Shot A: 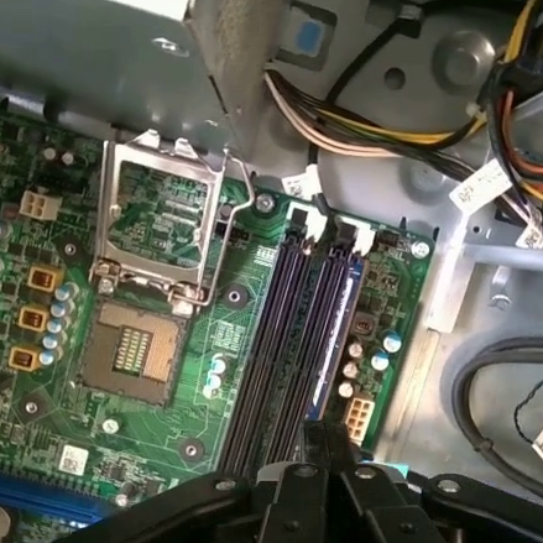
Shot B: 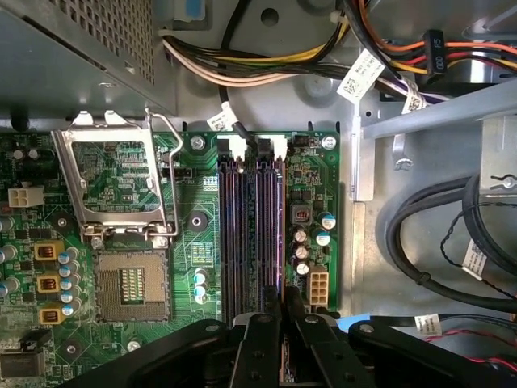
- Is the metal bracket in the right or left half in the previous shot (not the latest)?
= left
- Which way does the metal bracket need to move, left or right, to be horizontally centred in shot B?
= left
